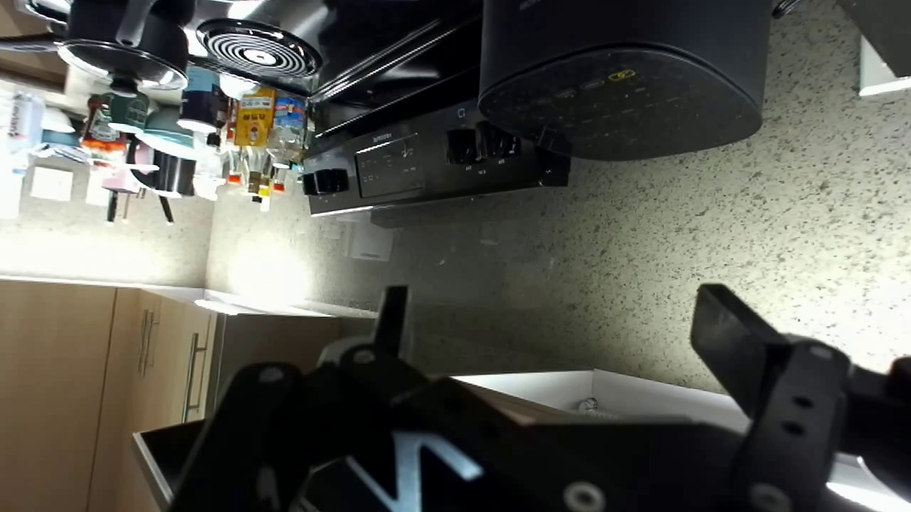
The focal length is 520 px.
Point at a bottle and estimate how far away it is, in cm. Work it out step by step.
Location: (289, 118)
Edges: (279, 168), (295, 97)
Apparent size = sqrt((295 - 279)**2 + (168 - 97)**2) = 73 px
True size ~ 17.3 cm
Distance from the camera = focal length * true size / apparent size = 520 * 17.3 / 73 = 123.2 cm
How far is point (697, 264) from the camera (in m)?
0.626
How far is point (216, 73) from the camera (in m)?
1.156
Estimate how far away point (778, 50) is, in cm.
57.6
